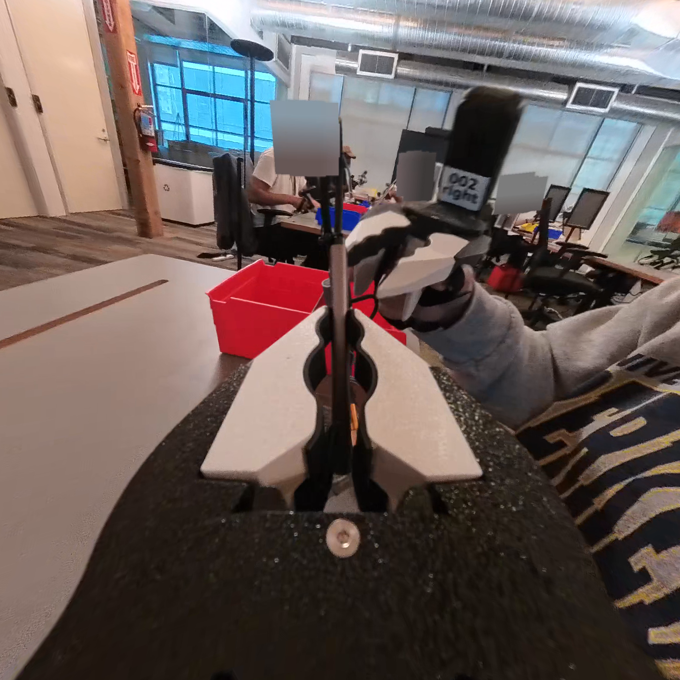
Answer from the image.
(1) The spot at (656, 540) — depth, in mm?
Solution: 191 millimetres
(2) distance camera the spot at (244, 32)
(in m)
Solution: 4.12 metres
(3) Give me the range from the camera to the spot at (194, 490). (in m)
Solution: 0.06 metres
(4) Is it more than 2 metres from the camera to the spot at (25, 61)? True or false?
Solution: true
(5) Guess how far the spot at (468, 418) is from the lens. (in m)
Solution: 0.08 metres
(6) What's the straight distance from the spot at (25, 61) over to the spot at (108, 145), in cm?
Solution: 105 centimetres
